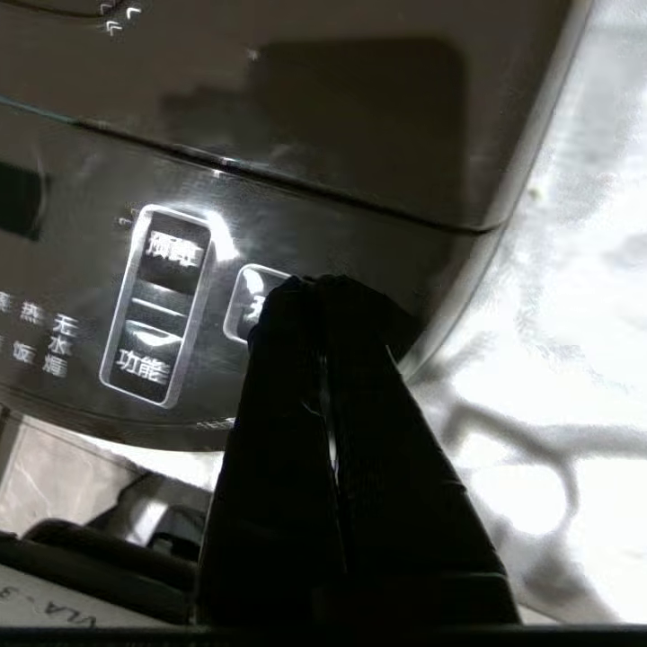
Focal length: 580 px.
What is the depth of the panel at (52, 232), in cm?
17.0
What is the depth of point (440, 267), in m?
0.142
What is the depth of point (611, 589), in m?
0.300
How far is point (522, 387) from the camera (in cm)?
30.2
